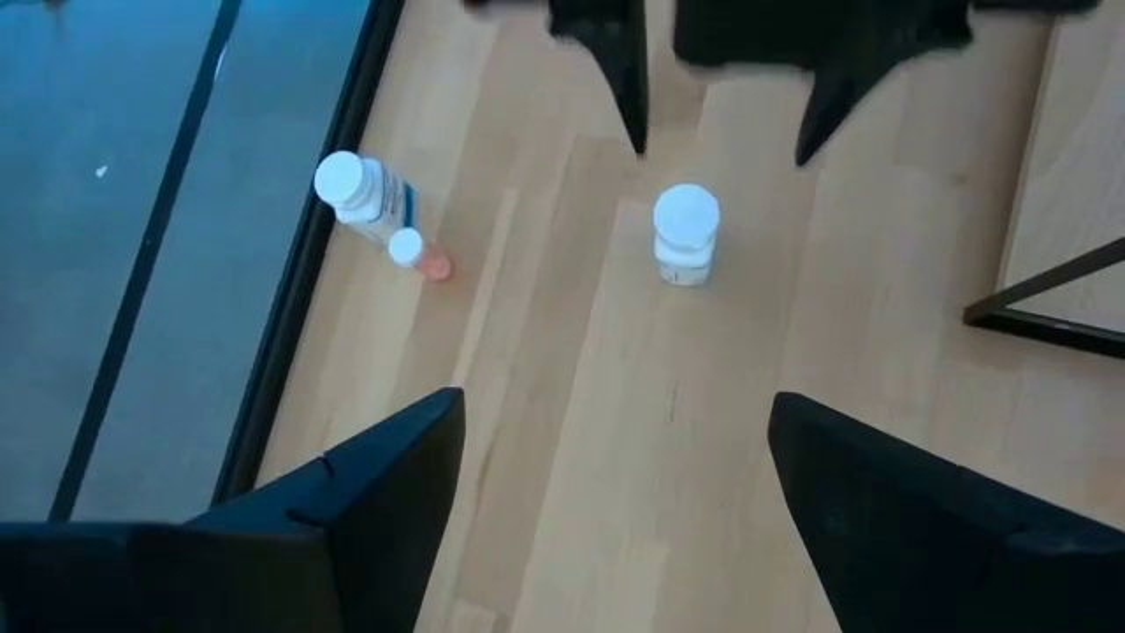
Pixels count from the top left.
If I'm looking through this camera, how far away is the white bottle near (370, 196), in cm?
41.3 cm.
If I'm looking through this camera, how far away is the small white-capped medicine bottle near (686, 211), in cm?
34.1 cm.
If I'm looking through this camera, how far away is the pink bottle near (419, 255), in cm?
40.6 cm.
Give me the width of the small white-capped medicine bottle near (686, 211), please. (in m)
0.035 m.
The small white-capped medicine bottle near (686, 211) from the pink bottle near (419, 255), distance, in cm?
19.0 cm.
